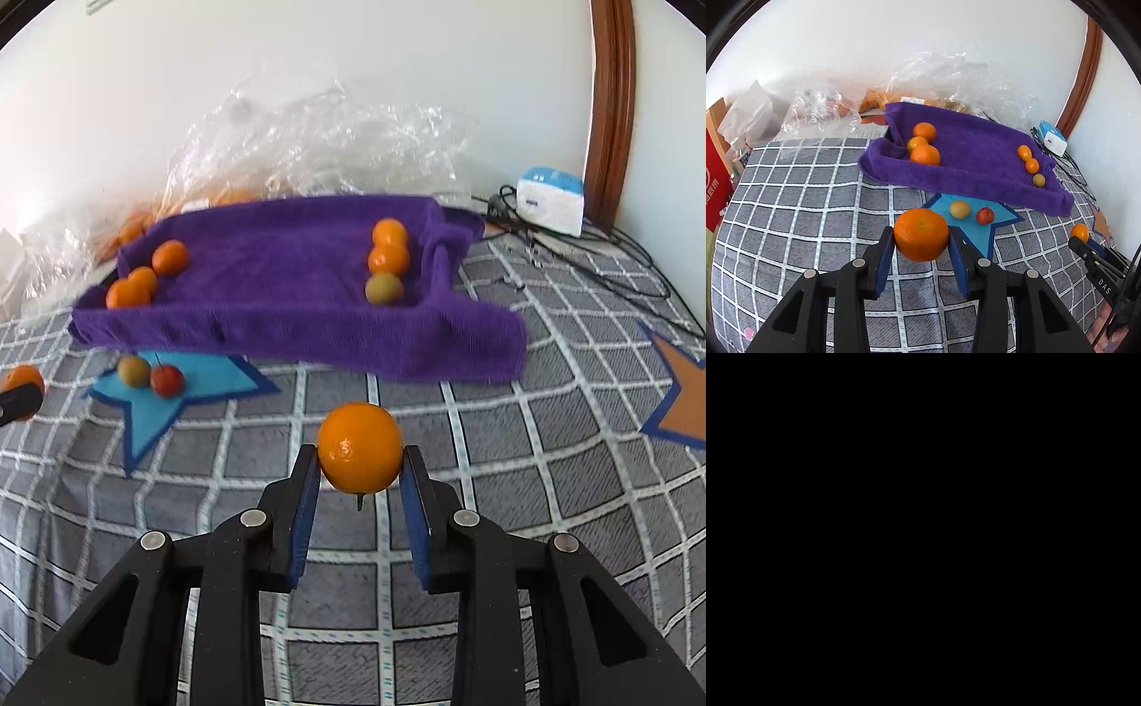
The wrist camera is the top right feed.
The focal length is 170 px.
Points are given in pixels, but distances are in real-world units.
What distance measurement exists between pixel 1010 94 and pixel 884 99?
34.0cm

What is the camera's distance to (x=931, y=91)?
0.379 m

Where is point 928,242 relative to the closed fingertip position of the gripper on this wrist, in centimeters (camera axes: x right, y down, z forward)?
(0.5, -0.1, -3.0)

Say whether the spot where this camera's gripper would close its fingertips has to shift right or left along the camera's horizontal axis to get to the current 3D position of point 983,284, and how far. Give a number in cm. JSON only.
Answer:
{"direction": "right", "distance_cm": 2.8}

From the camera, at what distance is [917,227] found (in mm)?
104

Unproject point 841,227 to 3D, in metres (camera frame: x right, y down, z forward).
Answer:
(-0.088, 0.043, 0.167)

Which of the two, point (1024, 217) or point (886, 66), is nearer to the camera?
point (1024, 217)

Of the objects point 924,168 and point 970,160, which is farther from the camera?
point 970,160

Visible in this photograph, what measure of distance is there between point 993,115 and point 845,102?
1.140 feet

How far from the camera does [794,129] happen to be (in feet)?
0.773

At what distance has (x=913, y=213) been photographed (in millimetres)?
112

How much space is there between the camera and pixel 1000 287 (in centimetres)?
5.6

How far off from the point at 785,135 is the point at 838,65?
267 millimetres

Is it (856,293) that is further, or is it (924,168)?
(924,168)

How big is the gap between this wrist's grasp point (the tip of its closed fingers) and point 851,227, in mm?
85

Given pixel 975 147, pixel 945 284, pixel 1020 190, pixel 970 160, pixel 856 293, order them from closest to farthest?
pixel 856 293
pixel 945 284
pixel 1020 190
pixel 970 160
pixel 975 147

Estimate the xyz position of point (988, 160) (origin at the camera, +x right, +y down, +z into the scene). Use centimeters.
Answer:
(12.7, -5.2, 29.1)

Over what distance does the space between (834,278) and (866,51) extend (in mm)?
496

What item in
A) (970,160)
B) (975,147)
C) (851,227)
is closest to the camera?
(851,227)

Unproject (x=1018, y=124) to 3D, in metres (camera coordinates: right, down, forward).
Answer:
(0.304, -0.197, 0.427)

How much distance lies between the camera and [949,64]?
34.0 centimetres

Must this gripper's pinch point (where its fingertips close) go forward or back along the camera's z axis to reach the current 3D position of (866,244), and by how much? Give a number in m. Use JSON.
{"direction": "forward", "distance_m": 0.033}

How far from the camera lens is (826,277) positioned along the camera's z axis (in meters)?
0.066

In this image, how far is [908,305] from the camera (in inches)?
5.07

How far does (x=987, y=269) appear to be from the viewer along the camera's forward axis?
0.068 m

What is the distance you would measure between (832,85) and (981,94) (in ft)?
1.246

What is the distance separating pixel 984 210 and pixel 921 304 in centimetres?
13.4
